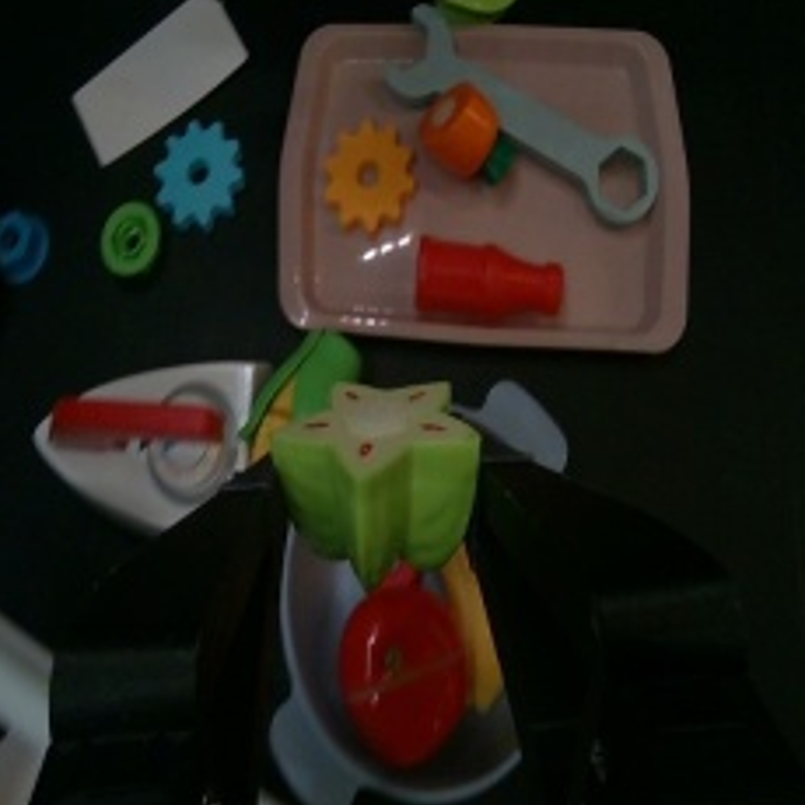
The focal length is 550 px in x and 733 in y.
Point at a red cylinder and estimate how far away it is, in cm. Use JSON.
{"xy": [491, 278], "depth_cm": 27.5}
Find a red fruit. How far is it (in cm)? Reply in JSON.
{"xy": [400, 673], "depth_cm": 21.1}
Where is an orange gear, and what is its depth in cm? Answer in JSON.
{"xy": [369, 173], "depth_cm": 31.5}
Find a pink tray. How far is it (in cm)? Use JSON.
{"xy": [628, 288], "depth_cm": 29.5}
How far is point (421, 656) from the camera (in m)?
0.213
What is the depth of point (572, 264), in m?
0.299
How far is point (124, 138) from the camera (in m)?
0.339
